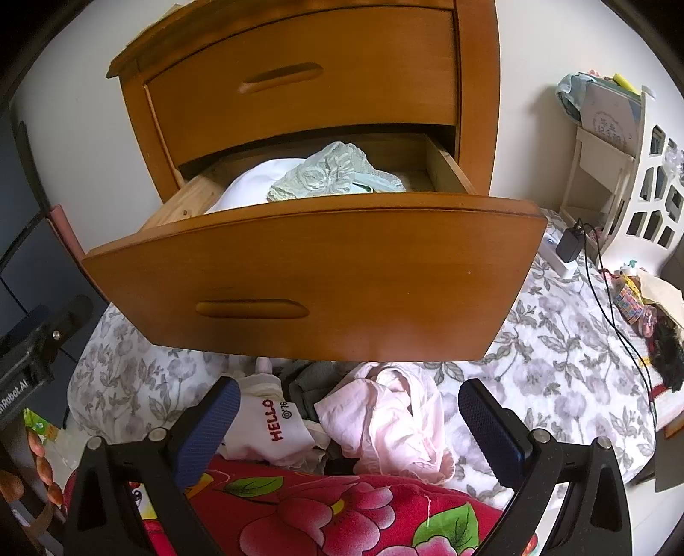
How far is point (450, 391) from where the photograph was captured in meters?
0.319

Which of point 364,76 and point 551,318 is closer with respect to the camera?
point 364,76

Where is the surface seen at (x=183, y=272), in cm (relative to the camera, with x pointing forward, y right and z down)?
(16.4, -11.8, -2.0)

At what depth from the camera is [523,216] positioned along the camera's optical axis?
0.351ft

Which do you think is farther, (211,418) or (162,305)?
(162,305)

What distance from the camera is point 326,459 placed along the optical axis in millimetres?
229

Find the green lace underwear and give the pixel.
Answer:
(334, 175)

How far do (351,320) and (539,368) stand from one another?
0.327m

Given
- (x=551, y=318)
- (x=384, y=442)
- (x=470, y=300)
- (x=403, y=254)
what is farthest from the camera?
(x=551, y=318)

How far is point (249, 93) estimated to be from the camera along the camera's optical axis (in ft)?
0.721

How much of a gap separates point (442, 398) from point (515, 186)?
0.642 m

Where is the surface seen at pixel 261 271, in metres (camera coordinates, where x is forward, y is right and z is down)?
(0.157, -0.053, -0.018)

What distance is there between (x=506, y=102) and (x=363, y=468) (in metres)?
0.784

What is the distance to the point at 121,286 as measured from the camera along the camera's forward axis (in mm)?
186

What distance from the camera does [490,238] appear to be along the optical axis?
4.76 inches

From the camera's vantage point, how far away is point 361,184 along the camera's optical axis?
0.927 feet

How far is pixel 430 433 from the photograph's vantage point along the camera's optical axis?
0.278 metres

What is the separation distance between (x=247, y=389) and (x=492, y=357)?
12.97 inches
